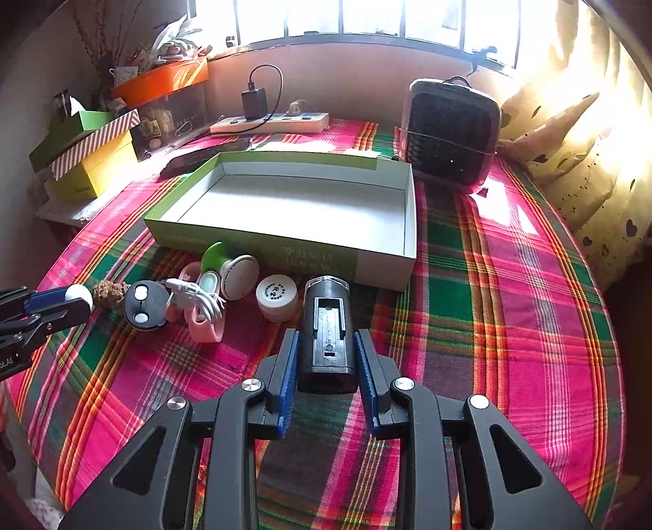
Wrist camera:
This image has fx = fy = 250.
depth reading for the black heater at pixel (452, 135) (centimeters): 21.8
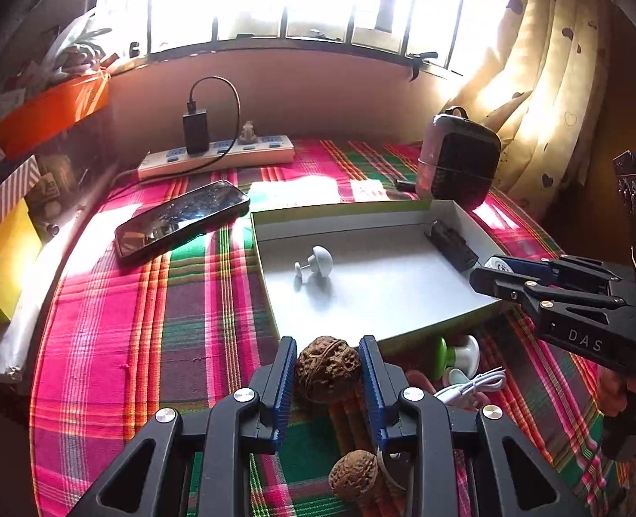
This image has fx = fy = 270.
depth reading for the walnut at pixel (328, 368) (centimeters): 9.9
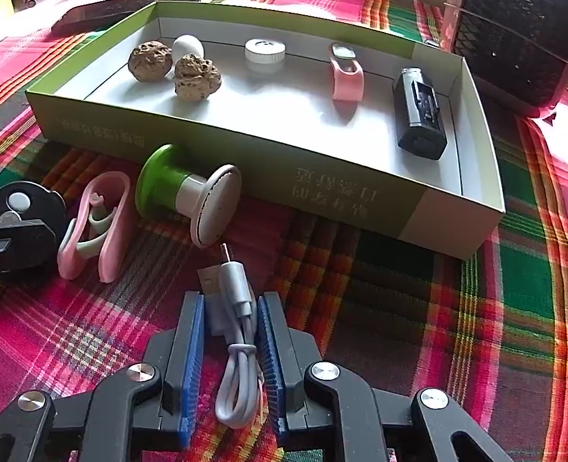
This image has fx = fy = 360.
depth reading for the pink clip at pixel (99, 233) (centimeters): 13.1
